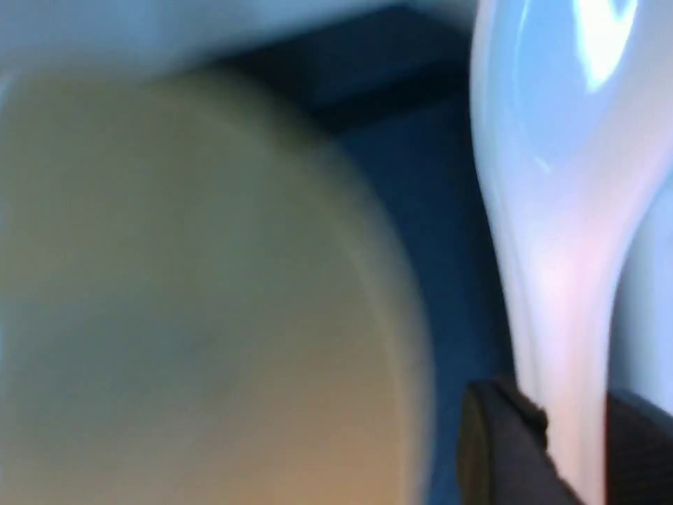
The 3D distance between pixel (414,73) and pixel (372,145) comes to 3 cm.
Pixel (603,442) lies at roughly 11 cm from the camera.
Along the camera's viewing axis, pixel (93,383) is 19 cm out.
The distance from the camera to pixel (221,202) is 19 cm.
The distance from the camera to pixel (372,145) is 25 cm.
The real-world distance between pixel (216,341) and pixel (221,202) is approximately 4 cm.
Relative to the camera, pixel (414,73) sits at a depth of 25 cm.
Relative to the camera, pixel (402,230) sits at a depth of 26 cm.
